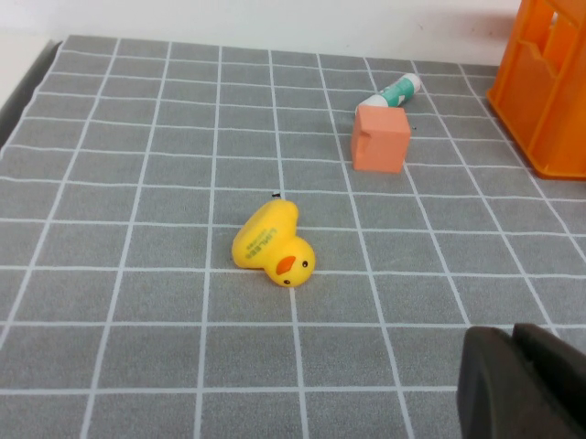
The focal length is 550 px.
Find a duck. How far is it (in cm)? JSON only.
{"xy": [267, 244], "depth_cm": 30.3}
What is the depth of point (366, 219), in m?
0.378
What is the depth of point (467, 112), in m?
0.506
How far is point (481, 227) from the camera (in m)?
0.381
